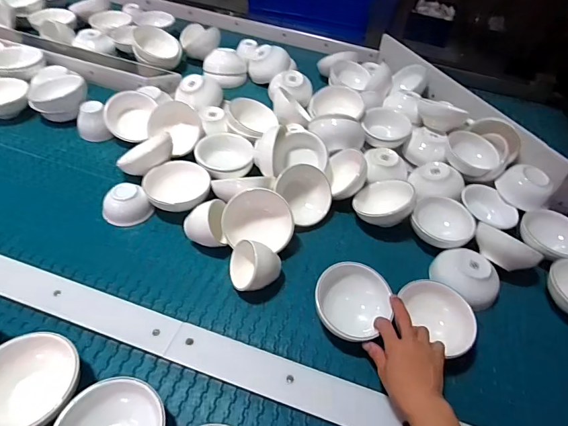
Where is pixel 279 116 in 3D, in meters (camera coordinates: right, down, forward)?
(-0.009, -0.213, 0.829)

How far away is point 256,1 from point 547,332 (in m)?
1.60

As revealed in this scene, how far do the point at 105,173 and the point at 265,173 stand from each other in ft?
1.06

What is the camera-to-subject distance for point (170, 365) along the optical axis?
0.51 m

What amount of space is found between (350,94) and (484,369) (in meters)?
0.59

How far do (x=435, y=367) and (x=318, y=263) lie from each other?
251mm

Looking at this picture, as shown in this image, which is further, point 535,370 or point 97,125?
point 97,125

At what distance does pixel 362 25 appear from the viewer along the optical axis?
1562 millimetres

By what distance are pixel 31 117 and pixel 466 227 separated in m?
0.94

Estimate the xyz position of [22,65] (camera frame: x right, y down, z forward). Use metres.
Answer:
(-0.618, -0.350, 0.922)

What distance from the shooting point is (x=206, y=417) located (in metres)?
0.47

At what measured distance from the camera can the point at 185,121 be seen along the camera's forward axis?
31.55 inches

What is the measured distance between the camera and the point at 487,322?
583 mm

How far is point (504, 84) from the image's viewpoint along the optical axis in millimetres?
1056

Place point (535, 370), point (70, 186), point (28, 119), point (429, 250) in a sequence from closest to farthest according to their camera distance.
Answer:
point (535, 370) < point (429, 250) < point (70, 186) < point (28, 119)

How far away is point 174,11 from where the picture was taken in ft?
3.95

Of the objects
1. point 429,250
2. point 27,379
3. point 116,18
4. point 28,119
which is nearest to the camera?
point 27,379

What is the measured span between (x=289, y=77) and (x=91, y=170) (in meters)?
0.49

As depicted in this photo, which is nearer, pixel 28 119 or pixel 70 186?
pixel 70 186

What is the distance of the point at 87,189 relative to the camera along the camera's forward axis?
2.410 ft

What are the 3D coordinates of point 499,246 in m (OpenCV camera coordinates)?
(0.368, 0.058, 0.621)

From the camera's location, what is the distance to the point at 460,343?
53.0 cm

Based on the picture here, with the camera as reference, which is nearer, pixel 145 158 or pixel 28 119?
pixel 145 158
